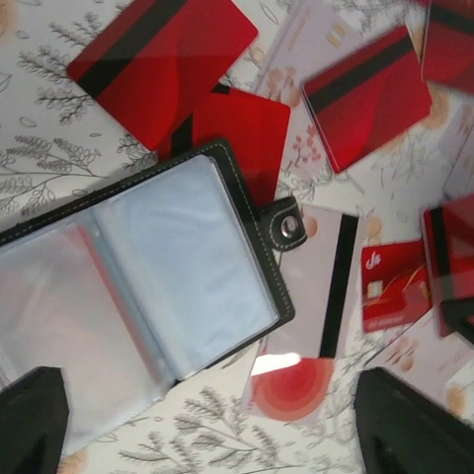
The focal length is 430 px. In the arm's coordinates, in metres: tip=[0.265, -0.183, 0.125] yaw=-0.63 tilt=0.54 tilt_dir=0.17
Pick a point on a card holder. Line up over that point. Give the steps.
Card holder: at (101, 281)
Going straight down, the gripper lands at: (122, 300)
Error right in the image ≈ -0.009 m
Error up in the image ≈ 0.009 m
Image right, in the arm's axes = (cos(yaw), sin(yaw)) = (cos(-0.63), sin(-0.63)) = (0.808, -0.589)
Image up, in the arm's axes = (-sin(yaw), cos(yaw)) = (0.589, 0.808)
Move = error right · image right + error up · image up = -0.009 · (0.808, -0.589) + 0.009 · (0.589, 0.808) = (-0.002, 0.013) m
New position = tip + move = (0.265, -0.183) + (-0.002, 0.013) = (0.263, -0.170) m
Length of the move = √((-0.002)² + 0.013²) = 0.013 m
Lined up to begin with (within 0.02 m)? 0.013 < 0.02, so yes
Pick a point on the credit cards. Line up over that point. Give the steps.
Credit cards: at (367, 94)
Going straight down, the gripper lands at: (122, 300)
Error right in the image ≈ 0.145 m
Error up in the image ≈ 0.106 m
Image right, in the arm's axes = (cos(yaw), sin(yaw)) = (cos(-0.63), sin(-0.63)) = (0.808, -0.589)
Image up, in the arm's axes = (-sin(yaw), cos(yaw)) = (0.589, 0.808)
Move = error right · image right + error up · image up = 0.145 · (0.808, -0.589) + 0.106 · (0.589, 0.808) = (0.180, 0.000) m
New position = tip + move = (0.265, -0.183) + (0.180, 0.000) = (0.445, -0.183) m
Length of the move = √(0.180² + 0.000²) = 0.180 m
Lined up to begin with (within 0.02 m)? 0.180 ≥ 0.02, so no
